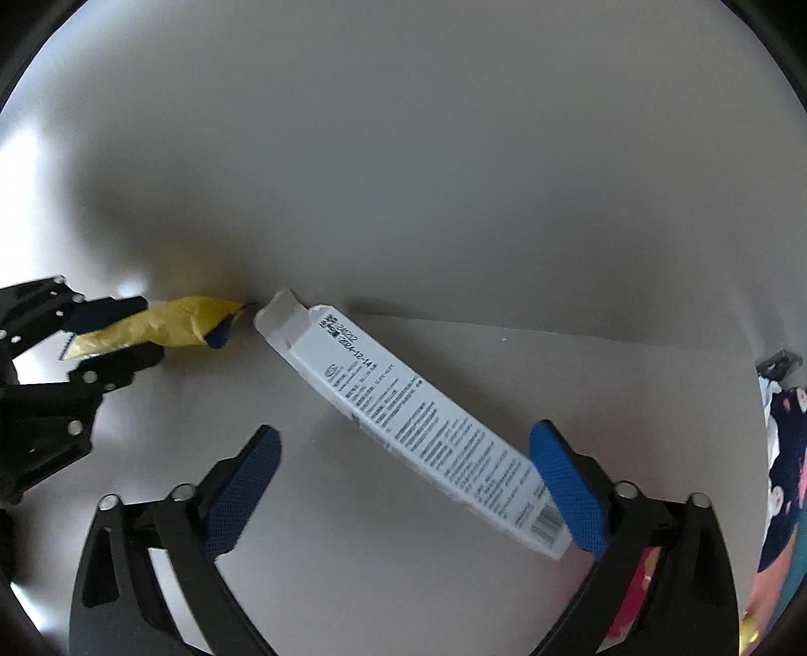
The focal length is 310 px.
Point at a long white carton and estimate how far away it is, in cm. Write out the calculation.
Location: (419, 429)
Edges: (396, 453), (443, 393)
Apparent size = sqrt((443 - 396)**2 + (453 - 393)**2) = 76 px
True size ~ 2.7 cm
Distance from the camera = focal length * true size / apparent size = 310 * 2.7 / 76 = 11.0 cm
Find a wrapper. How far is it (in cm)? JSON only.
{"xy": [157, 328], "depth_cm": 12.0}
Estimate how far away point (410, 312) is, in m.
0.159
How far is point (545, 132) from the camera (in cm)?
6.7
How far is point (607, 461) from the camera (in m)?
0.130
